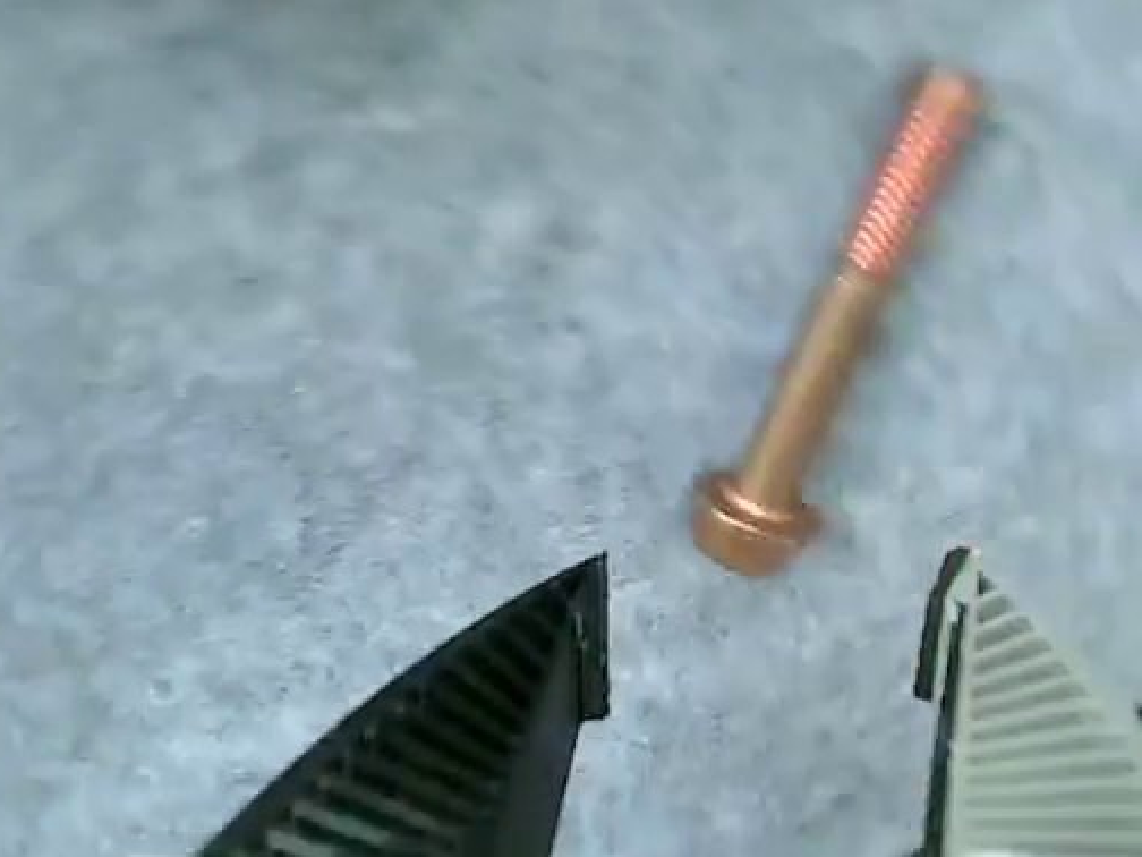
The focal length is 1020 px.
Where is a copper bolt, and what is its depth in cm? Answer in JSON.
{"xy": [837, 329], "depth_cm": 14.4}
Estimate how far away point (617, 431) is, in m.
0.152
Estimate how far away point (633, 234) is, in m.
0.138
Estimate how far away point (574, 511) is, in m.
0.158
